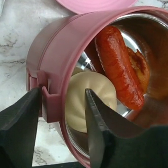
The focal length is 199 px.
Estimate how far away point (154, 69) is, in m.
0.223
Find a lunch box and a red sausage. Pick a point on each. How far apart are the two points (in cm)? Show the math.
Lunch box: at (54, 50), depth ≈ 17.4 cm
Red sausage: at (117, 65), depth ≈ 18.9 cm
Gap across the image ≈ 6.0 cm
Depth gap = 18.9 - 17.4 = 1.5 cm
Straight-line distance = √(gap across the image² + depth gap²) = √(6.0² + 1.5²) = 6.2 cm
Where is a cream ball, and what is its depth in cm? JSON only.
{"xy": [99, 83], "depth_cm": 18.4}
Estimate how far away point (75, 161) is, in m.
0.354
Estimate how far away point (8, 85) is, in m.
0.282
